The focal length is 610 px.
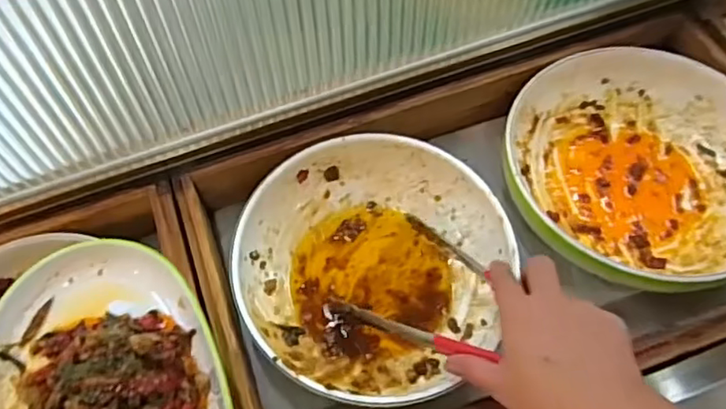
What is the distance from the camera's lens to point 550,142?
651 mm

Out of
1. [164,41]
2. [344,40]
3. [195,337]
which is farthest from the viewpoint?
[344,40]

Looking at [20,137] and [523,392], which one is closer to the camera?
[523,392]

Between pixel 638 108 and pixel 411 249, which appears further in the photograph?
pixel 638 108

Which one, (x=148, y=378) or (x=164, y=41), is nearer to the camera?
(x=148, y=378)

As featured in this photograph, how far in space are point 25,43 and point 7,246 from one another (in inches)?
14.21

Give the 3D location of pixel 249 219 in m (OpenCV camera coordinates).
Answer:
(-0.107, 0.014, 0.569)

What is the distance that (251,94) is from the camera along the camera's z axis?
3.121 feet

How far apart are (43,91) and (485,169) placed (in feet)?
2.084

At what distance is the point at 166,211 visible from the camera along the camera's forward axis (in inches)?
21.80

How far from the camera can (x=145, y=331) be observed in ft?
1.450

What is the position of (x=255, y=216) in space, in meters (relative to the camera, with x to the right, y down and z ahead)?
(-0.102, 0.012, 0.576)

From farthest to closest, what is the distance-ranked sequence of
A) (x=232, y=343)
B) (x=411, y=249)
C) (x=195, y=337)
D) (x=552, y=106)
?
(x=552, y=106) → (x=411, y=249) → (x=232, y=343) → (x=195, y=337)

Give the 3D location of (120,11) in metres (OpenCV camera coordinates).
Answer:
(-0.313, -0.248, 0.755)

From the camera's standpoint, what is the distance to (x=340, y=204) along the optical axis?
61.6cm

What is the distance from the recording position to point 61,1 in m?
0.720

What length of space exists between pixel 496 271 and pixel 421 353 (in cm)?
11.1

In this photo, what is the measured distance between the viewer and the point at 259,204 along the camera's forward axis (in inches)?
22.55

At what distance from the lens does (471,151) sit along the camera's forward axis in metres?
0.668

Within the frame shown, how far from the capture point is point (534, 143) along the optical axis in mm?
646

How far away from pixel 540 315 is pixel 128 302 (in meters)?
0.301

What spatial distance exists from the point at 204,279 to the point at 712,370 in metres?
0.628

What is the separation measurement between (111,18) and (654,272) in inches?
26.88
